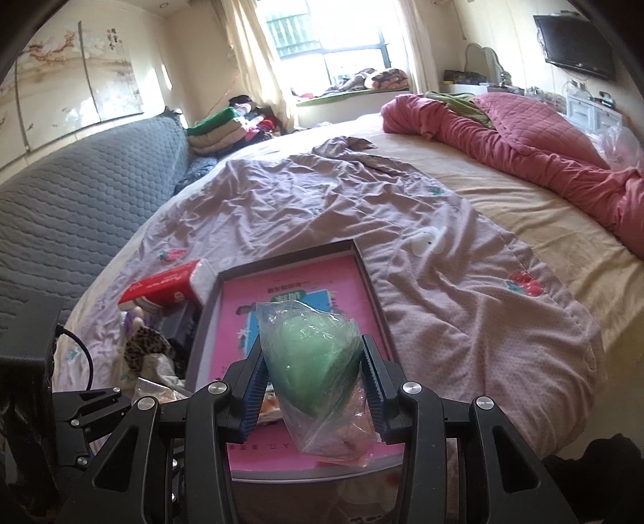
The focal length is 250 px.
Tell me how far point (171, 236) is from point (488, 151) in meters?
1.01

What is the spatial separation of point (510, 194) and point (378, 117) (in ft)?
4.79

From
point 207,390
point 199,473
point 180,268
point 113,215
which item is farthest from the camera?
point 113,215

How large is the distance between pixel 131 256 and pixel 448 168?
0.99 m

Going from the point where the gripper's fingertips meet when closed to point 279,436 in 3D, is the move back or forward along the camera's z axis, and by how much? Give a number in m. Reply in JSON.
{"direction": "forward", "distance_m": 0.072}

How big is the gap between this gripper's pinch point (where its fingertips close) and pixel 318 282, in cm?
22.8

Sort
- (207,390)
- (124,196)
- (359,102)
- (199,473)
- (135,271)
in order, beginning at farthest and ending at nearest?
(359,102) → (124,196) → (135,271) → (207,390) → (199,473)

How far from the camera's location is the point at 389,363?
3.73 inches

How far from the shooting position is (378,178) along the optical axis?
1.988 feet

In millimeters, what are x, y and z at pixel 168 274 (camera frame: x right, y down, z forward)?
(-239, -3, 347)

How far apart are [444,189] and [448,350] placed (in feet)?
1.25

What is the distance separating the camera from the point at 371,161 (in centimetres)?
65.4

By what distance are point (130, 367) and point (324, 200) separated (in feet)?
1.73

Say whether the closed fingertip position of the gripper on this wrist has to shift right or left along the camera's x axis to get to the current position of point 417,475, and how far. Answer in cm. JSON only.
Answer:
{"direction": "right", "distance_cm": 2.3}

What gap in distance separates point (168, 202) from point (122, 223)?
1.087 feet

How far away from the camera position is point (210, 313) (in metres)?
0.33

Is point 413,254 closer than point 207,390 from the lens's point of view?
No

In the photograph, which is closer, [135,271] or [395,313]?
[395,313]

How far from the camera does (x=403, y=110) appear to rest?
2.834ft

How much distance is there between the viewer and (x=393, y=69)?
6.880 ft

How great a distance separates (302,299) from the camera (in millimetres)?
339

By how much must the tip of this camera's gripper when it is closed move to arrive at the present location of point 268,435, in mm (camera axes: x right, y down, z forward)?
(-49, 118, 75)

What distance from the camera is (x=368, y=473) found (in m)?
0.14

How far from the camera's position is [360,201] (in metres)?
0.52

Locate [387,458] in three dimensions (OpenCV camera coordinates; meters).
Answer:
(0.059, 0.152, 0.162)

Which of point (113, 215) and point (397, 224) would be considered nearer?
point (397, 224)

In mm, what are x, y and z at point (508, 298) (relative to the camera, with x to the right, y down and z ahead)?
(226, 26, 229)
